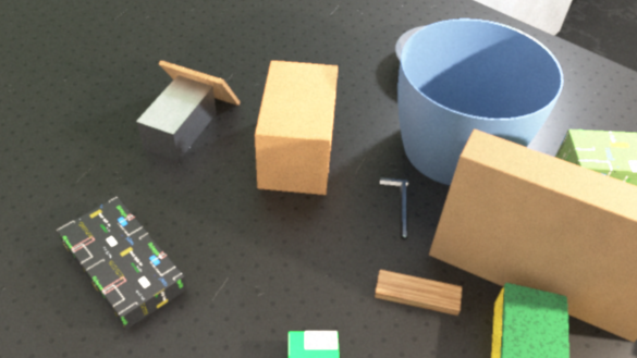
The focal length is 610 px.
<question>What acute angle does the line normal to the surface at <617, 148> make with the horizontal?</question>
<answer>90 deg.</answer>
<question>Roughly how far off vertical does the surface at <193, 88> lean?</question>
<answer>90 deg.</answer>
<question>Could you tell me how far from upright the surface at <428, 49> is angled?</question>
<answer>5 deg.</answer>
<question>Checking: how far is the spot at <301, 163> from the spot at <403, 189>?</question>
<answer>12.4 cm.</answer>
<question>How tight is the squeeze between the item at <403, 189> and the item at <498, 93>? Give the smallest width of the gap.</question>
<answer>2.3 cm.</answer>
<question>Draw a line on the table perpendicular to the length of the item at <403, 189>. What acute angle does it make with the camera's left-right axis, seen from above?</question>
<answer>2 deg.</answer>
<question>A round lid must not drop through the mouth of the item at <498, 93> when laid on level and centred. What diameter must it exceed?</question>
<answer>16.7 cm.</answer>
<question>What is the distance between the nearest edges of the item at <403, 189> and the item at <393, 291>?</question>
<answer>4.9 cm.</answer>
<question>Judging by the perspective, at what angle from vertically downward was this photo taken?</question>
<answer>41 deg.</answer>
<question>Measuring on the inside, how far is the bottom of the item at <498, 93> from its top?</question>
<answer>12.1 cm.</answer>
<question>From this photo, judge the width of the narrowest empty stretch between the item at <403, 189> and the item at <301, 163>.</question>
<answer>6.1 cm.</answer>
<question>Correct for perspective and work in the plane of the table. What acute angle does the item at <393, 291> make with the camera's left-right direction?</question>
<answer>12 deg.</answer>
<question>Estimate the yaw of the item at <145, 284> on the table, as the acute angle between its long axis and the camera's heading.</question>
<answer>45 deg.</answer>
